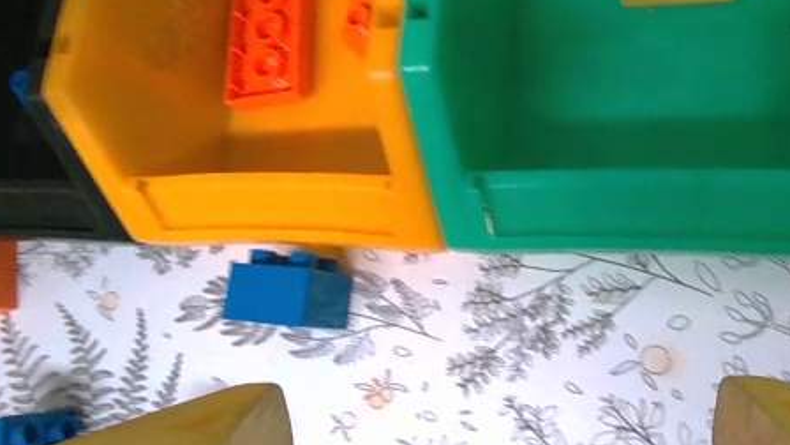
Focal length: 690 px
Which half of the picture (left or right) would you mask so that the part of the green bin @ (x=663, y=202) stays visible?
Left.
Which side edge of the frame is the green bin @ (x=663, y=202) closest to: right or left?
Right.
